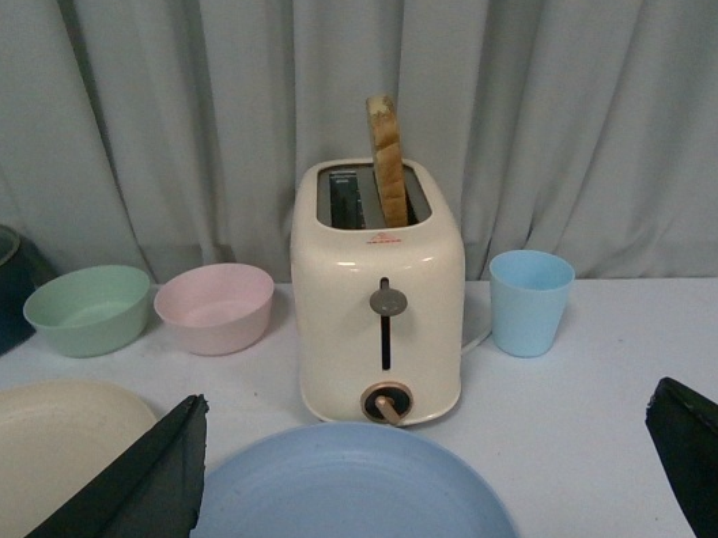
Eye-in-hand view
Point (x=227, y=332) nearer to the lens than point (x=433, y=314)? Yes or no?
no
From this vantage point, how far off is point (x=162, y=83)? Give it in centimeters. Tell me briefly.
Approximately 49.3 cm.
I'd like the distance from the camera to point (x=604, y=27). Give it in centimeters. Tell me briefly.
Roughly 47.0 cm.
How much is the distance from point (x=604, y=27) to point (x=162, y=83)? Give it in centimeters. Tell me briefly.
The distance is about 39.5 cm.
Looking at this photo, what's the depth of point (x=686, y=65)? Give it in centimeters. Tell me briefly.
Point (x=686, y=65) sits about 50.2 cm away.
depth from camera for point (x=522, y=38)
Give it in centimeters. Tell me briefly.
Around 49.6 cm.
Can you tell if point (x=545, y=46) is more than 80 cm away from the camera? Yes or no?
no
